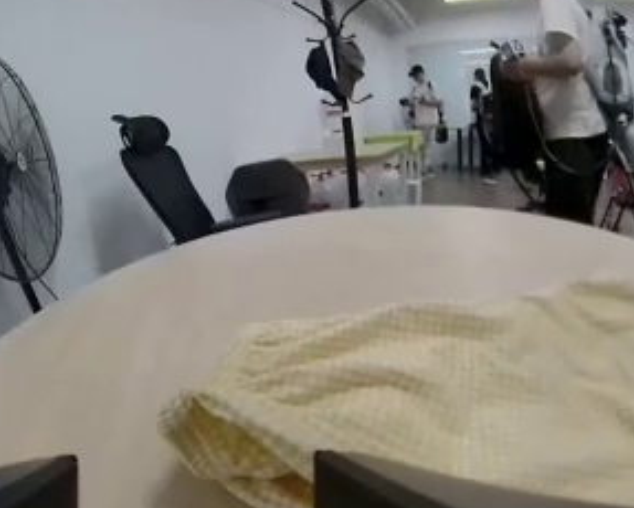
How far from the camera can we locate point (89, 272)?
1.293 meters

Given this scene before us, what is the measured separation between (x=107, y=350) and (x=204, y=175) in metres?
1.873

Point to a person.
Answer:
(562, 67)

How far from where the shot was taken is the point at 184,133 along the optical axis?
1.820 metres

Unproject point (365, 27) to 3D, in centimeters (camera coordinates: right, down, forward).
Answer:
(81.9, -306.2, 435.1)

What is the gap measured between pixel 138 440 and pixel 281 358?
0.110 m

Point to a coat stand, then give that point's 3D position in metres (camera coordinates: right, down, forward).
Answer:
(336, 36), at (0.142, -0.994, 1.469)

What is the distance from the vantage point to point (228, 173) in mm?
2190

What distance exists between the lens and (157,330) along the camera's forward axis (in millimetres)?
308

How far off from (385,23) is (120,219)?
5499 millimetres

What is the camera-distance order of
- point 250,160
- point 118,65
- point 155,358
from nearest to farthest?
point 155,358
point 118,65
point 250,160

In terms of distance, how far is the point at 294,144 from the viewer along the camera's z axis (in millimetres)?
2968

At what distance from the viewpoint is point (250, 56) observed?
93.31 inches

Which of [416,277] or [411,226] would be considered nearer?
[416,277]

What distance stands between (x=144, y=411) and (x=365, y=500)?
197 millimetres

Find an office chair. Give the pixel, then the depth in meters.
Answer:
(160, 180), 1.175 meters

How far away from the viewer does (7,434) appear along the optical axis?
0.157 meters

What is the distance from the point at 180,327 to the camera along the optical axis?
311 millimetres

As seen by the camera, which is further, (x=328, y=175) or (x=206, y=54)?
(x=328, y=175)

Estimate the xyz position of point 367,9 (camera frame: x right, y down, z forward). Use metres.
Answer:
(0.929, -3.490, 4.522)
